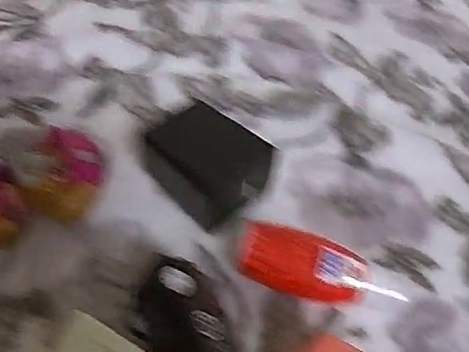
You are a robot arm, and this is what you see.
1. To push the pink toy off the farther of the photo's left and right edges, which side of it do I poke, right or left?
left
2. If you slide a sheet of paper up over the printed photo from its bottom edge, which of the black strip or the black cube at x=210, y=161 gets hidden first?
the black strip
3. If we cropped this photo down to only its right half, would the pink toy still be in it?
no
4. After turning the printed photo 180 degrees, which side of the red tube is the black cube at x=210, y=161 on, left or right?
right
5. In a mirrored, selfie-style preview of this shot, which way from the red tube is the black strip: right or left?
right
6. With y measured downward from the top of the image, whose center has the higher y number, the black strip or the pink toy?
the black strip
